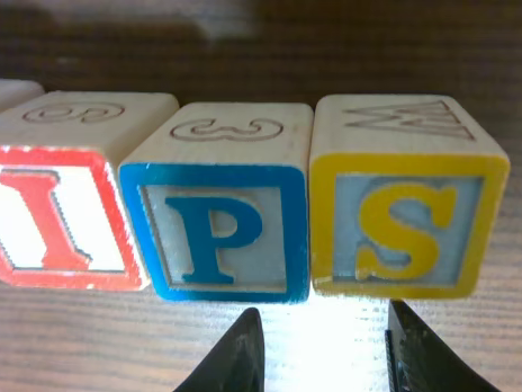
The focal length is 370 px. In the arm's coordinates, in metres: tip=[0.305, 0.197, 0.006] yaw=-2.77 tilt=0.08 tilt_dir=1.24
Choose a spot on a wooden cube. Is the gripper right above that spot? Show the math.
Wooden cube: at (42, 213)
Spot straight below the gripper: (317, 291)
Gap right in the image ≈ -0.045 m
Gap up in the image ≈ 0.044 m
Image right, in the arm's axes = (cos(yaw), sin(yaw)) = (cos(-2.77), sin(-2.77)) = (-0.932, -0.363)
Image up, in the arm's axes = (-sin(yaw), cos(yaw)) = (0.363, -0.932)
Move = gap right × image right + gap up × image up = -0.045 × (-0.932, -0.363) + 0.044 × (0.363, -0.932) = (0.058, -0.025) m
Goal = tip + move = (0.305, 0.197) + (0.058, -0.025) = (0.363, 0.172) m
Distance to move = √(0.058² + (-0.025)²) = 0.063 m
Lined up (within 0.02 m)? 0.063 ≥ 0.02, so no
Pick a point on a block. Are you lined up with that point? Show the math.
Block: at (410, 170)
Spot straight below the gripper: (317, 291)
Gap right in the image ≈ 0.016 m
Gap up in the image ≈ 0.054 m
Image right, in the arm's axes = (cos(yaw), sin(yaw)) = (cos(-2.77), sin(-2.77)) = (-0.932, -0.363)
Image up, in the arm's axes = (-sin(yaw), cos(yaw)) = (0.363, -0.932)
Move = gap right × image right + gap up × image up = 0.016 × (-0.932, -0.363) + 0.054 × (0.363, -0.932) = (0.005, -0.056) m
Goal = tip + move = (0.305, 0.197) + (0.005, -0.056) = (0.310, 0.141) m
Distance to move = √(0.005² + (-0.056)²) = 0.056 m
Lined up (within 0.02 m)? 0.056 ≥ 0.02, so no
